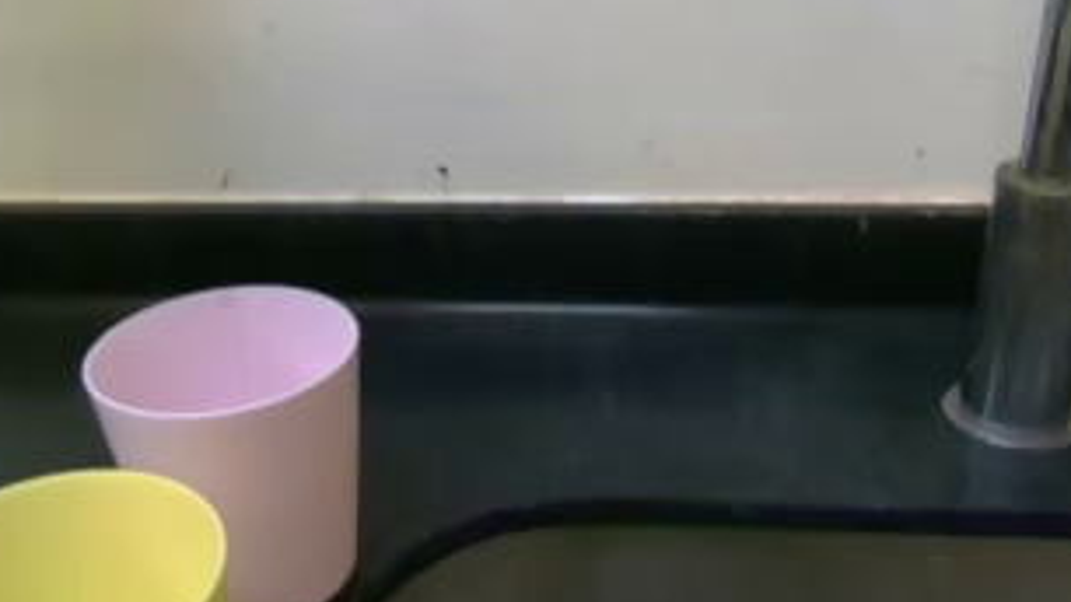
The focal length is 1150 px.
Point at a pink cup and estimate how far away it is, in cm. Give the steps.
Pixel: (222, 369)
Edges: (117, 458), (355, 458)
Size in pixels = 355 - 117 = 238 px
Actual size ≈ 6.5 cm
Depth = focal length · actual size / size in pixels = 1150 · 6.5 / 238 = 31.4 cm
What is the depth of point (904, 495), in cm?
37.9
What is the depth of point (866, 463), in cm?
39.5
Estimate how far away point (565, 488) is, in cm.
38.9
